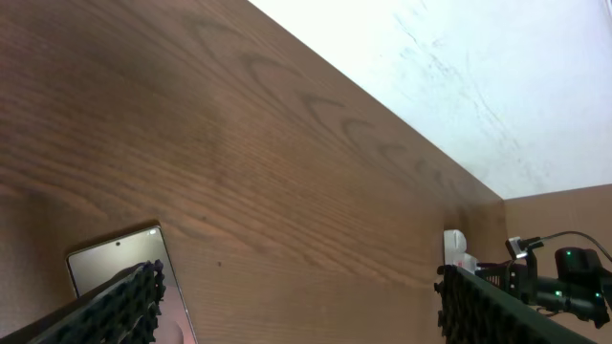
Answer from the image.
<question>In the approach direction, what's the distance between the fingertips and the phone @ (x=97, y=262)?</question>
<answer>Approximately 13.2 cm.</answer>
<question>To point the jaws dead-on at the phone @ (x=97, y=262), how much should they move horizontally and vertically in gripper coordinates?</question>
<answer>Left by 18.1 cm and down by 11.3 cm.</answer>
